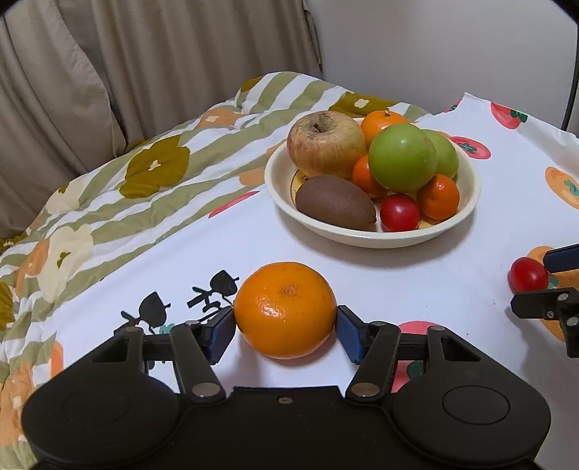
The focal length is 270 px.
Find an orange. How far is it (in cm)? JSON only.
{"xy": [284, 307], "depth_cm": 12.9}
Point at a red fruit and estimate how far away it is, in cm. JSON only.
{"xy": [398, 209], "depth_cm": 18.5}
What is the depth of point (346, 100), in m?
0.814
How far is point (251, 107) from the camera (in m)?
0.973
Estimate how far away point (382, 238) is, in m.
0.164
